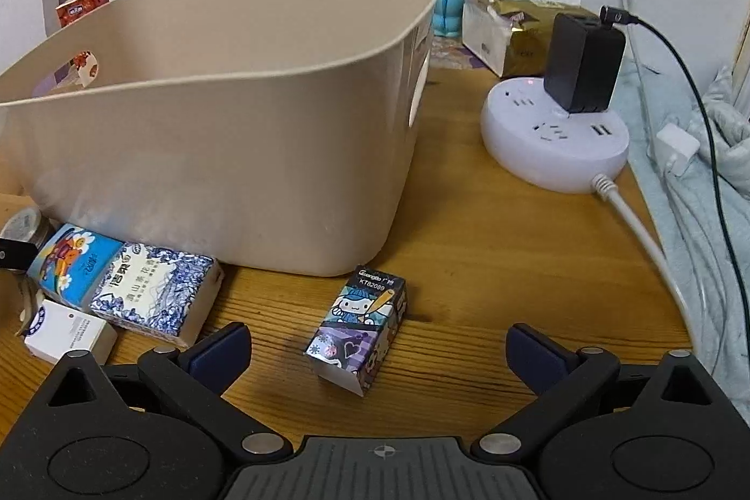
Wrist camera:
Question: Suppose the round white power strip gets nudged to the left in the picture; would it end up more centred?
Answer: yes

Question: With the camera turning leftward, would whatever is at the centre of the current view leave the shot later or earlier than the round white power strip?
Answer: later

